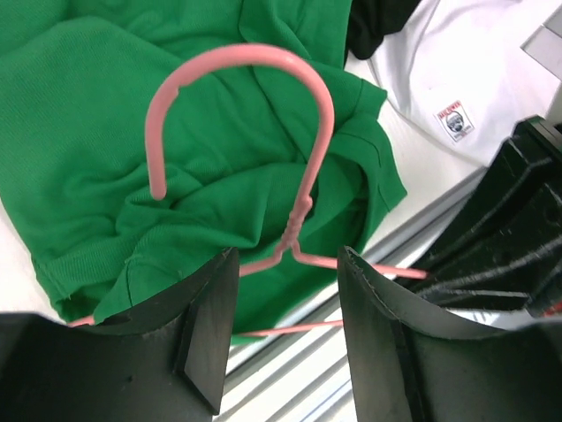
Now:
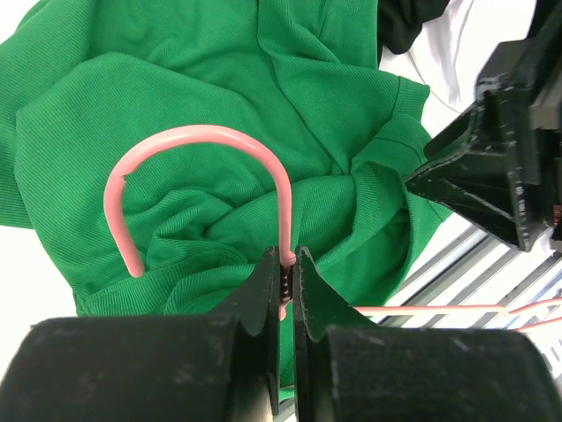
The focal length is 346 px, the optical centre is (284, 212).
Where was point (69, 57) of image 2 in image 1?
[46, 14]
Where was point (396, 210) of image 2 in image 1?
[352, 198]
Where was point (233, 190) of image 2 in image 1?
[204, 168]
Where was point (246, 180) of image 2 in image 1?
[216, 159]
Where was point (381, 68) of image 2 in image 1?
[346, 69]
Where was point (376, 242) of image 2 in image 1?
[330, 227]
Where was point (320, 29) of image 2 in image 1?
[297, 26]
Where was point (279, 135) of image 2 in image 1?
[250, 120]
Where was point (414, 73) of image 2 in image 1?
[373, 79]
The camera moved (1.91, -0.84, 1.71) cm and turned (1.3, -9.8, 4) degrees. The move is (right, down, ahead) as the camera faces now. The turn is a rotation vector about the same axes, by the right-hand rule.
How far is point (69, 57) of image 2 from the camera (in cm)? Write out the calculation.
Same point in image 1: (46, 14)
Lens distortion: small
Without the rotation = (46, 14) rotated by (-1.3, 9.8, -4) degrees = (116, 56)
Parallax in x = 116 - 69 = 47 px
Pixels from centre = 116 - 284 = -168 px
Depth = (focal length * move right - pixels from centre * move ahead) / parallax = (346 * 1.91 - (-168) * 1.71) / 47 = (660.86 - (-287.28)) / 47 = 948.14 / 47 = 20.2 cm
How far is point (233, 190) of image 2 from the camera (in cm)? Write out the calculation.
Same point in image 1: (204, 168)
Lens distortion: small
Without the rotation = (204, 168) rotated by (-1.3, 9.8, -4) degrees = (262, 180)
Parallax in x = 262 - 233 = 29 px
Pixels from centre = 262 - 284 = -22 px
Depth = (focal length * move right - pixels from centre * move ahead) / parallax = (346 * 1.91 - (-22) * 1.71) / 29 = (660.86 - (-37.62)) / 29 = 698.48 / 29 = 24.1 cm
